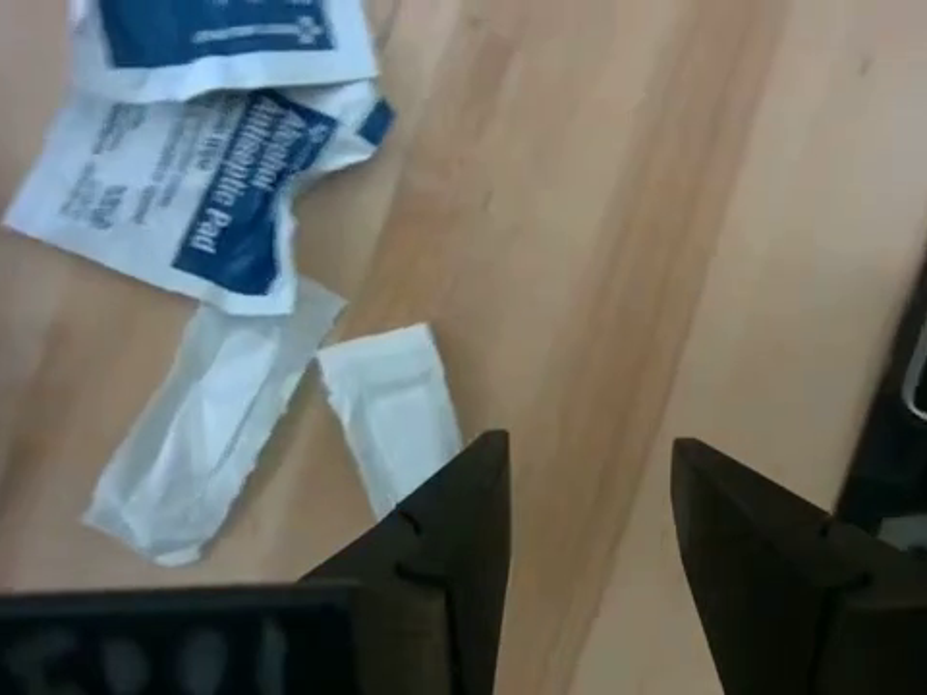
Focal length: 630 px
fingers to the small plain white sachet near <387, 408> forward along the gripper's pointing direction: 18 mm
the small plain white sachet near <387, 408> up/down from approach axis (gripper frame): up 2 mm
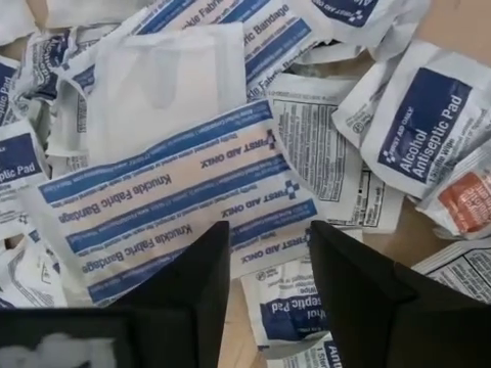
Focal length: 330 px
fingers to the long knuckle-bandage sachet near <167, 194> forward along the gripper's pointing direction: 6 mm
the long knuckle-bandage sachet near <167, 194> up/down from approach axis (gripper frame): up 14 mm
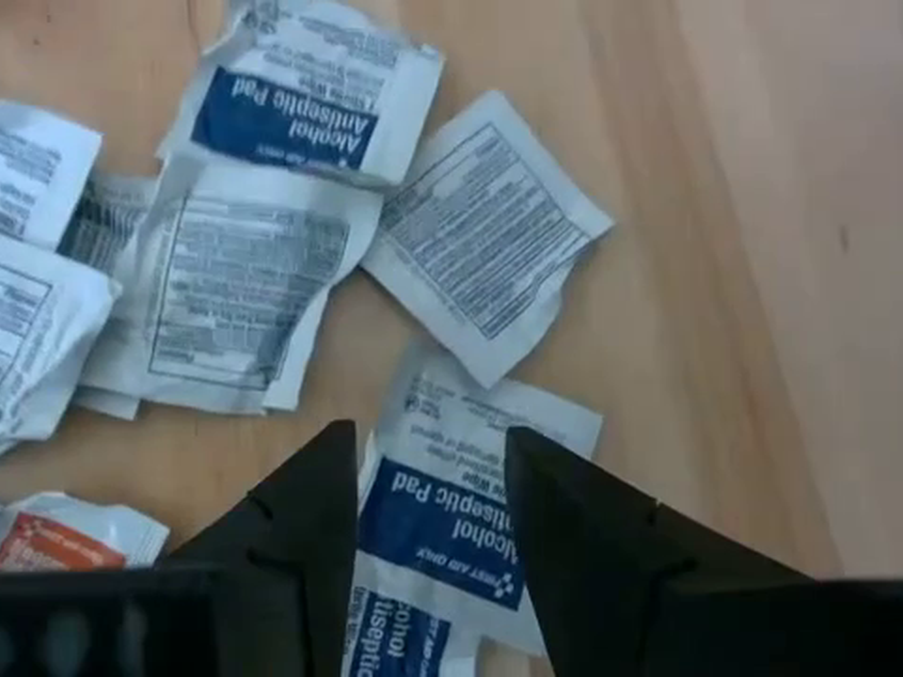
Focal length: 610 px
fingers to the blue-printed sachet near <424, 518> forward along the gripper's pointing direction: 5 mm
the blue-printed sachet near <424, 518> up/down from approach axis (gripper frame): down 18 mm
